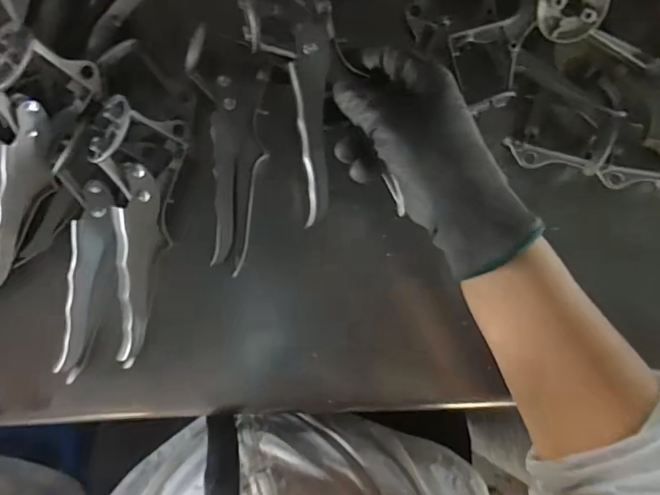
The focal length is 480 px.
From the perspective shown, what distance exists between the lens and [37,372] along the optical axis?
33.4 centimetres

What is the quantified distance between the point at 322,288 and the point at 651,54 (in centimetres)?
31.4

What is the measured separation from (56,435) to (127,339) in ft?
2.939

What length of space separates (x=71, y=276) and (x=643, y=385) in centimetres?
35.3

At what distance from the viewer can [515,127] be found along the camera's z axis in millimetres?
394

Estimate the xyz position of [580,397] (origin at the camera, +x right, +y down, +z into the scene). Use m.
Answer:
(0.141, 0.084, 0.278)

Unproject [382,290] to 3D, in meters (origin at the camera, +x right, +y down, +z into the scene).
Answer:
(0.046, 0.039, 0.435)

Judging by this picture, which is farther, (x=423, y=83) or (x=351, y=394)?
(x=351, y=394)

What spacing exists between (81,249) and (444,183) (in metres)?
0.238

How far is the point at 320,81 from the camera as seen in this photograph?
0.310 m

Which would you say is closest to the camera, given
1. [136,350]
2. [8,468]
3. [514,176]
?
[136,350]

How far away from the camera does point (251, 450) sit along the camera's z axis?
1.147ft

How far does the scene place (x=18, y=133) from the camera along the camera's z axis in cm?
28.4

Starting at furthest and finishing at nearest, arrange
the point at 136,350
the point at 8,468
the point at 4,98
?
the point at 8,468 → the point at 136,350 → the point at 4,98

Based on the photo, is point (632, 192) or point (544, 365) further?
point (632, 192)

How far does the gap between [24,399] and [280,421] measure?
19.0cm

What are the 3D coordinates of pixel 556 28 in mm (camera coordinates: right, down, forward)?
(159, -154, 350)

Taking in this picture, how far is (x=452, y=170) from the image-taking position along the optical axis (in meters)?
0.267

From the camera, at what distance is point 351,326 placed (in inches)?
17.26

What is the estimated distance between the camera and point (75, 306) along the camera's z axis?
323mm

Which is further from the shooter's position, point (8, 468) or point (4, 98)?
point (8, 468)

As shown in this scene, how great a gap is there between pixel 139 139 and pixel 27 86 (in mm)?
74

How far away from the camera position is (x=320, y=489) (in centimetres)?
31.4
